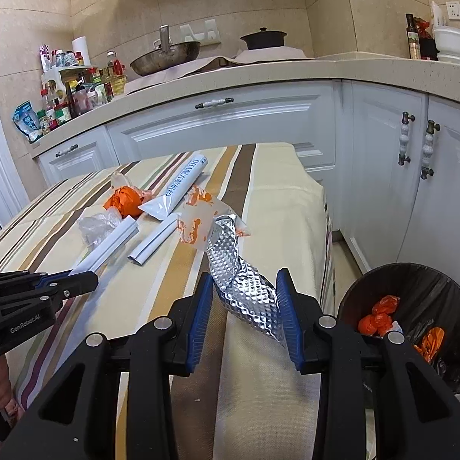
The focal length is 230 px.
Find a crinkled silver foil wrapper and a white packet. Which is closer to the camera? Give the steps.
Crinkled silver foil wrapper: pixel (244, 290), depth ~ 11.5 cm
White packet: pixel (159, 207), depth ~ 27.1 cm
Compare the depths: 11.5 < 27.1
Closer: crinkled silver foil wrapper
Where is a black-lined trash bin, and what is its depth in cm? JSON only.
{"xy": [432, 300], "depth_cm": 30.9}
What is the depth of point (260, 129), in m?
0.716
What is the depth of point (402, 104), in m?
0.371
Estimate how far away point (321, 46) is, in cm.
87.1
